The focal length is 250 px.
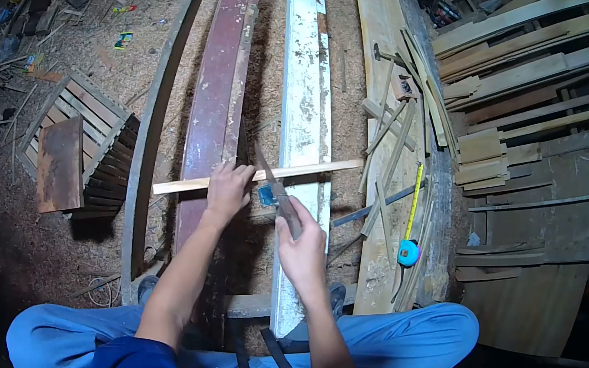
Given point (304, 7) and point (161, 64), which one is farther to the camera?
point (304, 7)

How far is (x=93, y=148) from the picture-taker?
0.617 meters

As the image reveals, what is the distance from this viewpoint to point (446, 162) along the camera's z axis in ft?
2.799

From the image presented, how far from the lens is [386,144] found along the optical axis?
76.5 cm

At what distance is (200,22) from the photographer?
1145mm

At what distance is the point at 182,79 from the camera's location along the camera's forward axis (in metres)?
1.068

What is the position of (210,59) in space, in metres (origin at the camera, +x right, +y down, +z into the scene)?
(-0.218, -0.329, 0.584)

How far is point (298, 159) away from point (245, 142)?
0.494 meters

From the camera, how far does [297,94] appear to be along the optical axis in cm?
66.6

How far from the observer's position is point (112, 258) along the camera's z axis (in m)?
0.937

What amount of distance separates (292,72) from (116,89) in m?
0.973

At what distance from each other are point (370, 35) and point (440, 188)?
630 millimetres

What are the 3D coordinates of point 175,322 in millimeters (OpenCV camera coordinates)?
(-156, 190, 275)

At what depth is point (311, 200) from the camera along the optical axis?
2.139ft

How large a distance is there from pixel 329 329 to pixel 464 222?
1.919 meters

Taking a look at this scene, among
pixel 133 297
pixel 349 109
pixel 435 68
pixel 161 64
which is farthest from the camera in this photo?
pixel 349 109

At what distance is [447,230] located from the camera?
2.668 ft

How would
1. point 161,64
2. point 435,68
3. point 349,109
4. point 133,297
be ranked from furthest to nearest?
point 349,109
point 435,68
point 161,64
point 133,297

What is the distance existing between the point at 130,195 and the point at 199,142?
0.223 m

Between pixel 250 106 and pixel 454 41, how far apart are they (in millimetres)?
1809

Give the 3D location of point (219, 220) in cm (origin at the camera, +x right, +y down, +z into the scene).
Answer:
(-14.2, 7.0, 46.5)
